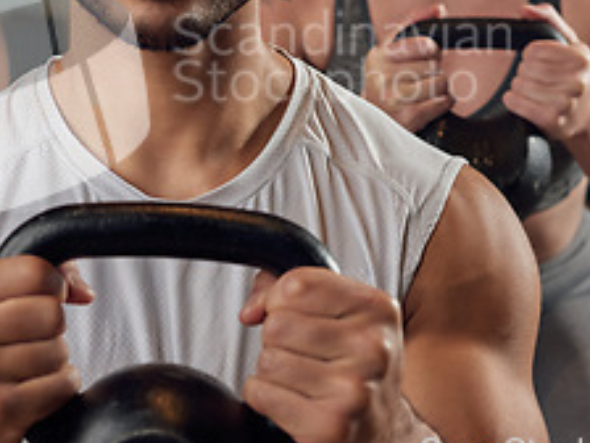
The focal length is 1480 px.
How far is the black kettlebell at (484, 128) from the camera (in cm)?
107.0
